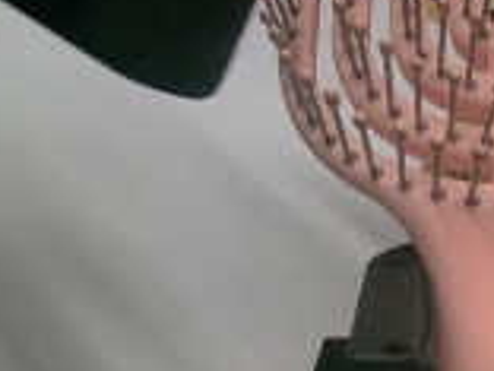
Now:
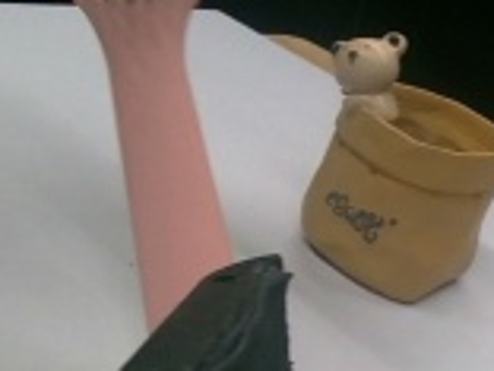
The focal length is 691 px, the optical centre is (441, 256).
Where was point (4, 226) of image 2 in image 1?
[118, 191]
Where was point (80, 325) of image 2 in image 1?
[206, 306]
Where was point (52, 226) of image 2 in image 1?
[165, 191]
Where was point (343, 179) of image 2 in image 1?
hidden
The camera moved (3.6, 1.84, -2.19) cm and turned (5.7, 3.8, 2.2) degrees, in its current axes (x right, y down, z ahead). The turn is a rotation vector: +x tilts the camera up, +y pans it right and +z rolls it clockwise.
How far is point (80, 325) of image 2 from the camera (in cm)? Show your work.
In image 1: (206, 306)
Lens distortion: small
Without the rotation = (206, 306) rotated by (-5.7, -3.8, -2.2) degrees = (154, 388)
Parallax in x = 154 - 80 = 74 px
Pixels from centre = 154 - 441 = -287 px
Depth = (focal length * move right - pixels from centre * move ahead) / parallax = (691 * 3.6 - (-287) * (-2.19)) / 74 = (2487.6 - 628.53) / 74 = 1859.07 / 74 = 25.1 cm
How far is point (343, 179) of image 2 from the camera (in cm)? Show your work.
In image 1: hidden, so can't triangulate
Depth ~ 30.0 cm
